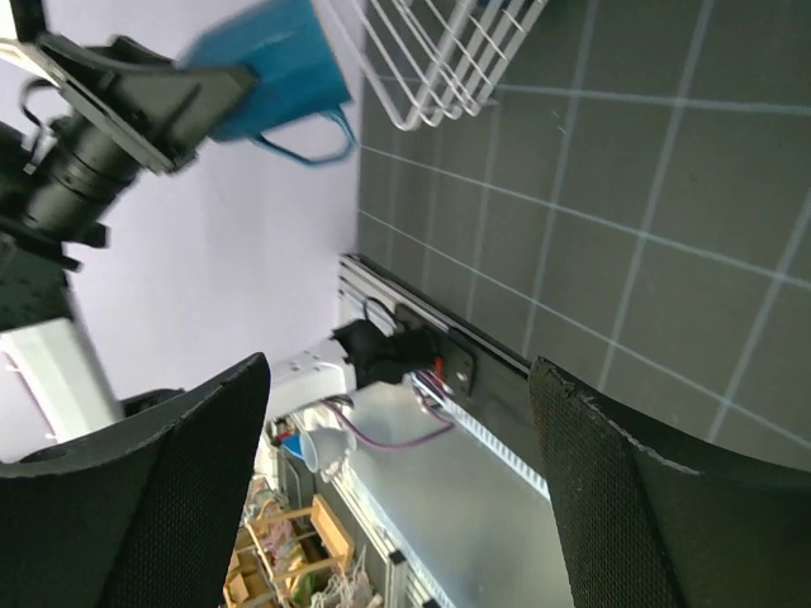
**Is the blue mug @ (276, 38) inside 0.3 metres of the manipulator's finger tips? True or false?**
True.

